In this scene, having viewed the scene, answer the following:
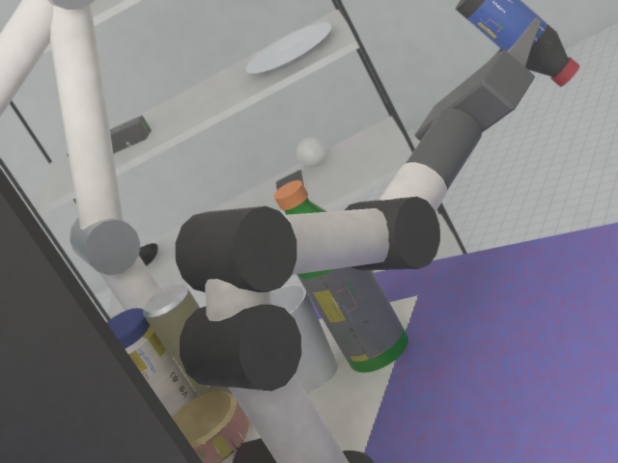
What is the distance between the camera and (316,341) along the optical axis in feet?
3.563

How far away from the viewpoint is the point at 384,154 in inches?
93.58

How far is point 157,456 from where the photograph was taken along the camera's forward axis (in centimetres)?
61.3

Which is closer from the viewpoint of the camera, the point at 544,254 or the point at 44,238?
the point at 44,238

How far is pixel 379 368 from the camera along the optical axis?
1079 mm

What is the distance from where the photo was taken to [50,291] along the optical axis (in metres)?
0.562

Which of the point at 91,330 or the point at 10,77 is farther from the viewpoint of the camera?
the point at 10,77

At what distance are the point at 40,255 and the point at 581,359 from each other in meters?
0.552

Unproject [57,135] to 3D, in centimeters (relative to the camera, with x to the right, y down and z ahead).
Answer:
(-89.6, -34.2, 389.1)

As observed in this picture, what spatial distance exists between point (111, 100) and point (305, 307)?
2925mm

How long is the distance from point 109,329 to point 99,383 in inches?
1.60

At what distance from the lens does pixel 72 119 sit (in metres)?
1.199

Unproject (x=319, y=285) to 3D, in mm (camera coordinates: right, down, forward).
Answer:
(10, 52, 1040)

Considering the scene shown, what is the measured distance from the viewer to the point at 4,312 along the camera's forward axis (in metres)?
0.596

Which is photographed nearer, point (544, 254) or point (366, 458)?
point (366, 458)

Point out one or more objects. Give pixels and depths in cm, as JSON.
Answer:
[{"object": "bottle", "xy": [349, 301], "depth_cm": 104.5}]

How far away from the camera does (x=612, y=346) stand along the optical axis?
93.8cm

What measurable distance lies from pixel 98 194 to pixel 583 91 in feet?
8.781
